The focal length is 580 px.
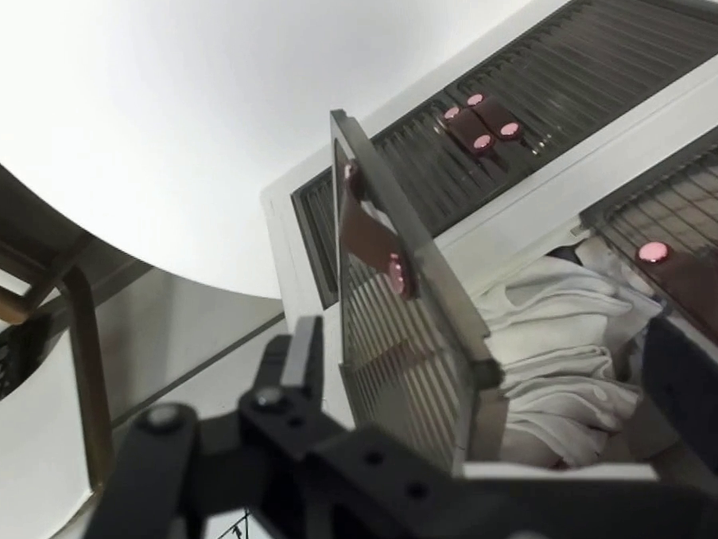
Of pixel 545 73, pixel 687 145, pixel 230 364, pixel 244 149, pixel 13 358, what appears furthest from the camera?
pixel 13 358

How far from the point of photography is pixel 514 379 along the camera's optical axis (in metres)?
0.423

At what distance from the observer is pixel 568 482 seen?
3.74 inches

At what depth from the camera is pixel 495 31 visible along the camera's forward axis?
64.1 centimetres

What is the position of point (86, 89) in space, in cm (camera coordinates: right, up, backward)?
(-27.1, 17.9, -58.8)

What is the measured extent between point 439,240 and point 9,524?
927 mm

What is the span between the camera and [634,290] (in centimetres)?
41.0

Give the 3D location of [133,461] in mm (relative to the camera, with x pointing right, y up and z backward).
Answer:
(-37, -32, -97)

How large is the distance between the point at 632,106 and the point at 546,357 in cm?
20.6

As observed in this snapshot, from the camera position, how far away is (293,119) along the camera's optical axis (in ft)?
2.134

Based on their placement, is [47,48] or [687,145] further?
[47,48]

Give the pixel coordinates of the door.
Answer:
(401, 346)

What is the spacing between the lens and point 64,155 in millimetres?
621

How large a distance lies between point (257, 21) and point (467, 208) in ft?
0.976

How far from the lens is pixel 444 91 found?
0.617 meters

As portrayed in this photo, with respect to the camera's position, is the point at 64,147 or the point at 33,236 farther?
the point at 33,236

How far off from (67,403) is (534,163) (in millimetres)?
894

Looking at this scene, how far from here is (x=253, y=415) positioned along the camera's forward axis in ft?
0.363
